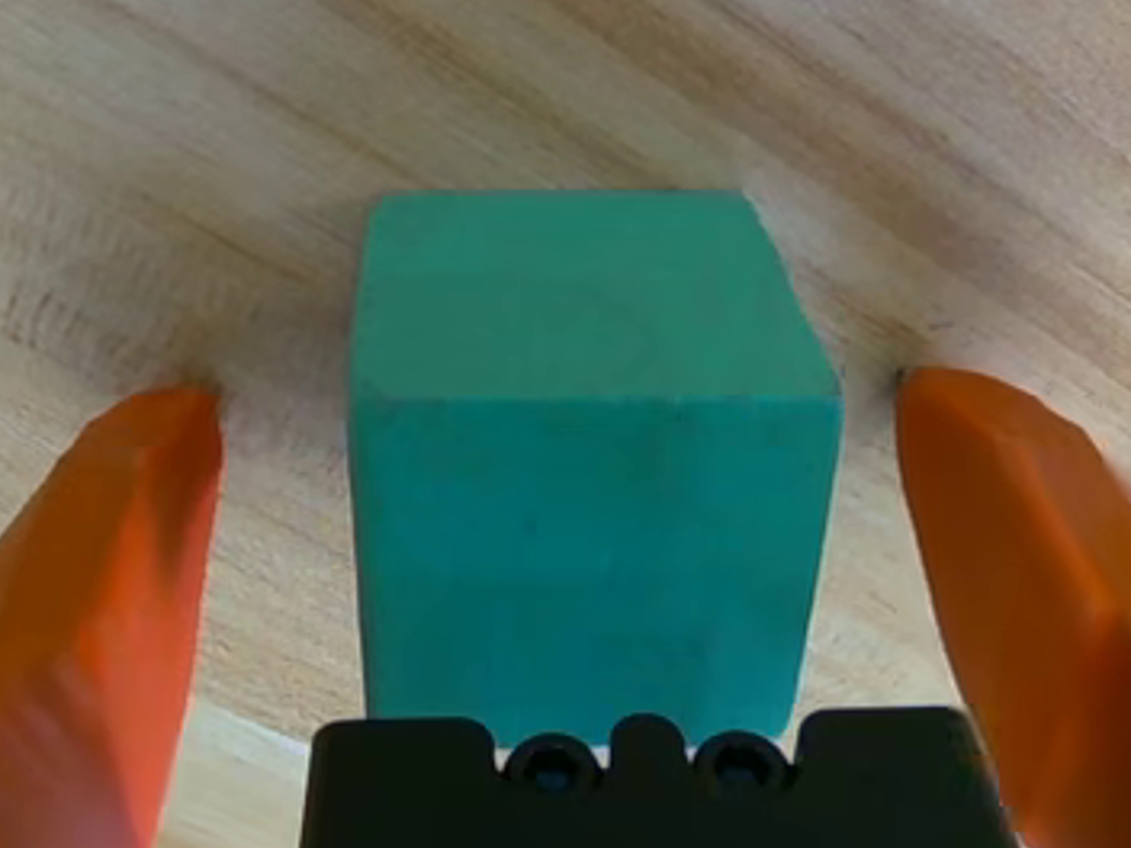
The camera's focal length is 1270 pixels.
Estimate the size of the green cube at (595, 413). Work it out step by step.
Real size ≈ 5.5 cm
Opposite edges: (591, 190), (601, 739)
Size in pixels = √((601 - 591)² + (739 - 190)²) = 549 px
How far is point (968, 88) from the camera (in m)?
0.130
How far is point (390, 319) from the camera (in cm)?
10.8
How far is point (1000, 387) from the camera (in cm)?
13.2
